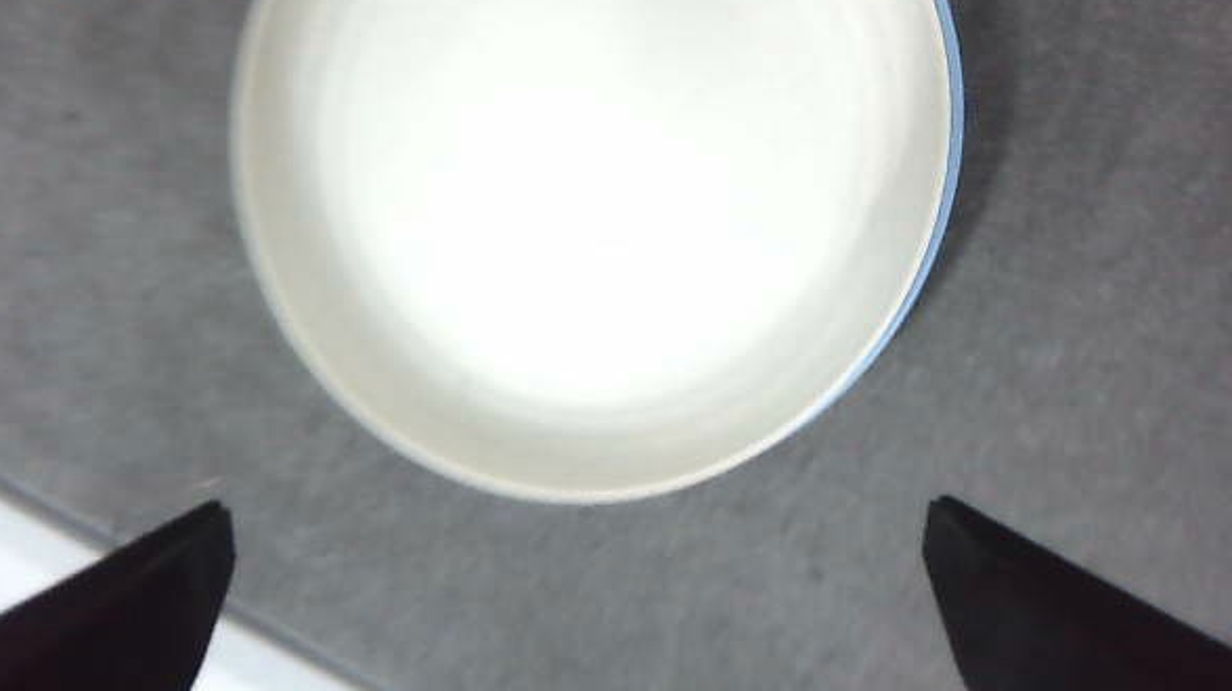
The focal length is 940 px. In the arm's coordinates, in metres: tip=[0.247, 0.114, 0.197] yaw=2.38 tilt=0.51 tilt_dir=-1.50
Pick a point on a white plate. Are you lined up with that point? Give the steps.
White plate: at (594, 141)
Where the gripper would land: (787, 394)
Offset right in the picture ≈ -0.064 m
Offset up in the picture ≈ 0.074 m
Picture right, in the arm's axes = (cos(yaw), sin(yaw)) = (cos(2.38), sin(2.38)) = (-0.724, 0.690)
Picture up, in the arm's axes = (-sin(yaw), cos(yaw)) = (-0.690, -0.724)
Move = offset right × picture right + offset up × picture up = -0.064 × (-0.724, 0.690) + 0.074 × (-0.690, -0.724) = (-0.005, -0.098) m
New position = tip + move = (0.247, 0.114) + (-0.005, -0.098) = (0.242, 0.016) m
Distance to move = √((-0.005)² + (-0.098)²) = 0.098 m
Lined up (within 0.02 m)? 0.098 ≥ 0.02, so no
